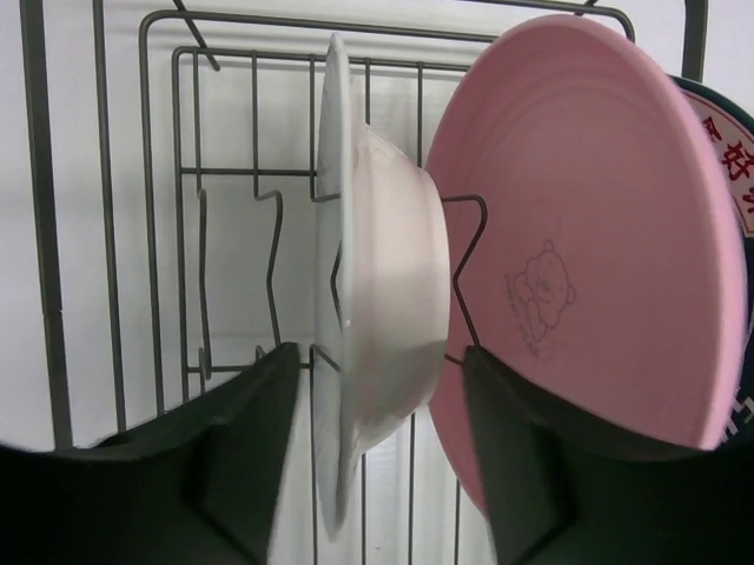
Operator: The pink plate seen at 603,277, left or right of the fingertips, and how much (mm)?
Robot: Right: 75 mm
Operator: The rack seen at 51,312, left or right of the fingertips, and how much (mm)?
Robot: Left: 117 mm
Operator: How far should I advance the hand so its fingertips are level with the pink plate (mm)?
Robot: 21 mm
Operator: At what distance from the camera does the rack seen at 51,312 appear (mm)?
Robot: 165 mm
